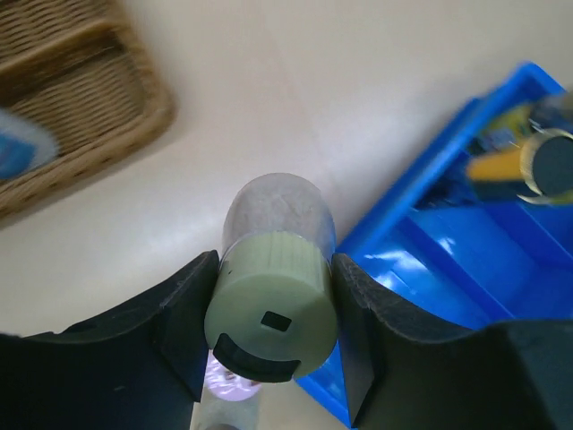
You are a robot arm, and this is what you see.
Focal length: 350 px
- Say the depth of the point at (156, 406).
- 3.2 in from the camera.
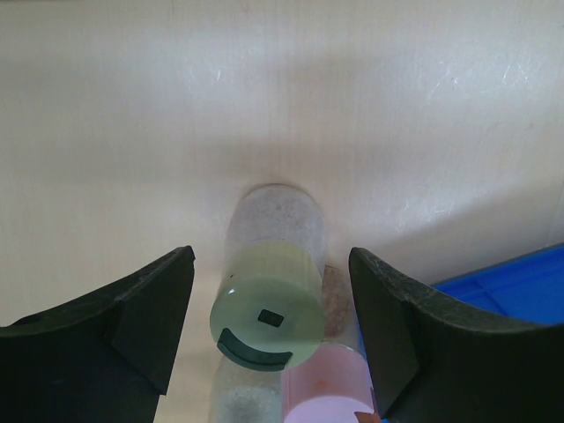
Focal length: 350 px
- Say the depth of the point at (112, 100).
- 8.3 in from the camera.
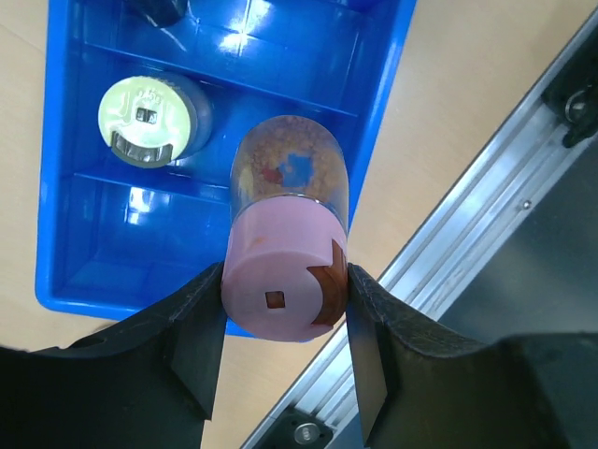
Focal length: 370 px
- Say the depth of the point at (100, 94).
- 9.4 in from the camera.
